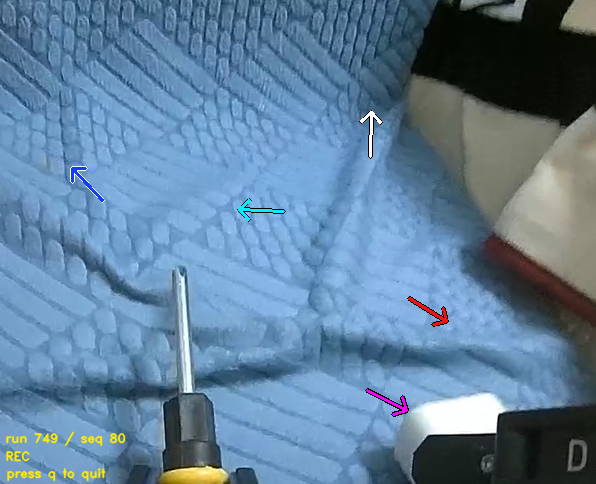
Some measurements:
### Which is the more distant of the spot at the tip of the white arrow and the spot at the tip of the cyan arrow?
the spot at the tip of the white arrow

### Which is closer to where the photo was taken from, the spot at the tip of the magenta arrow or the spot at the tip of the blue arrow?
the spot at the tip of the magenta arrow

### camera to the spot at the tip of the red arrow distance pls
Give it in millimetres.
292 millimeters

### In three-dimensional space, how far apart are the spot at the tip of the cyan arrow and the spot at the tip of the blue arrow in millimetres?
81 millimeters

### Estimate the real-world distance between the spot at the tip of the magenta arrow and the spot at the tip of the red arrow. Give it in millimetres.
63 millimeters

